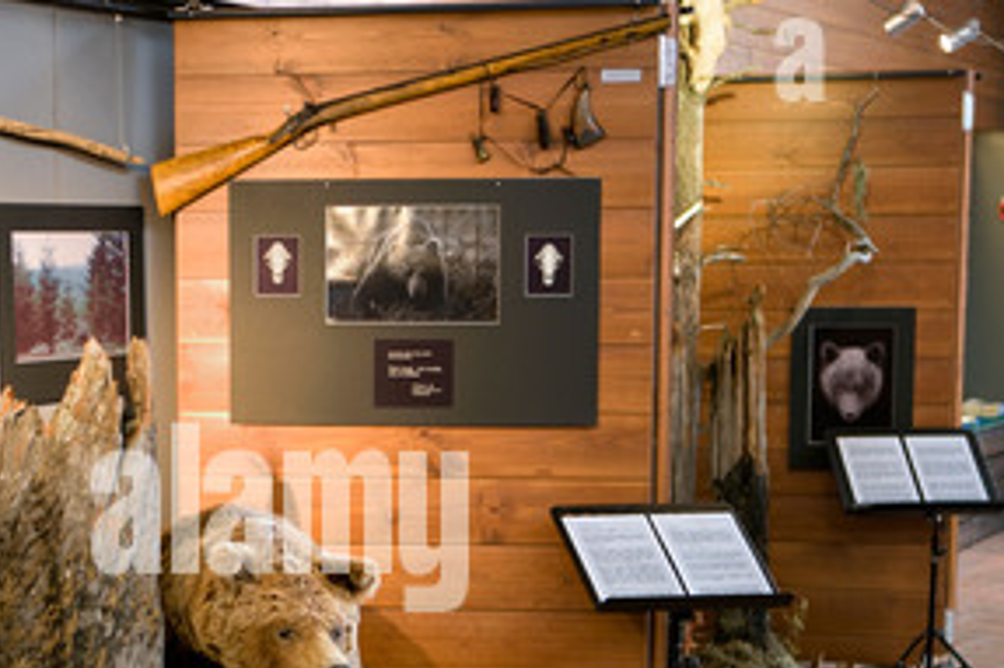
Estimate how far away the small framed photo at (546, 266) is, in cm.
571.9
